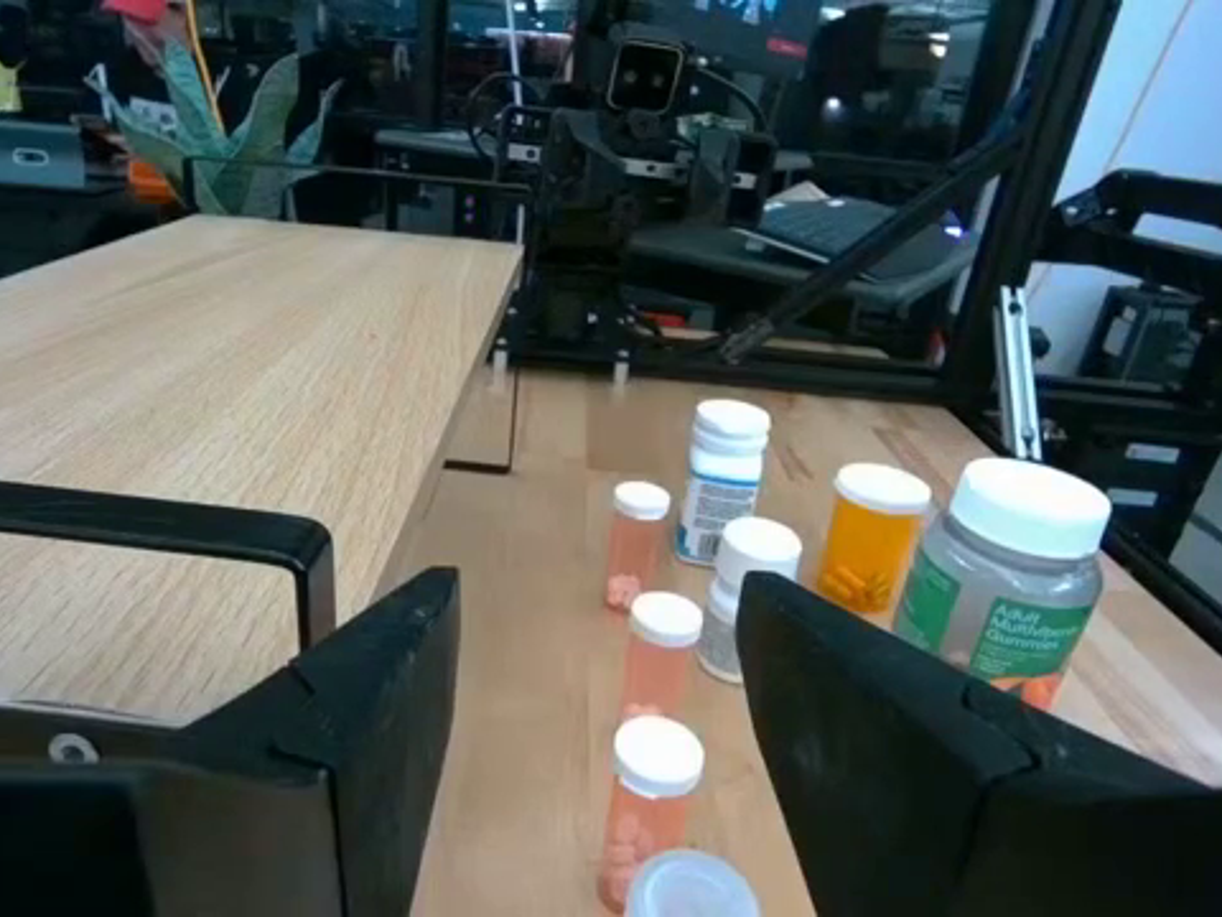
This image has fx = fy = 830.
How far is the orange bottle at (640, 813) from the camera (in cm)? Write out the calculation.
Physical span ≈ 2.3 cm
Edge pixels: (609, 810), (684, 819)
Apparent span = √((684 − 609)² + (819 − 810)²) = 76 px
Distance from the camera = focal length × physical span / apparent span = 830 × 2.3 / 76 = 25.1 cm
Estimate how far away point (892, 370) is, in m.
0.809
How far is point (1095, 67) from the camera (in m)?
0.644
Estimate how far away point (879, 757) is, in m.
0.069
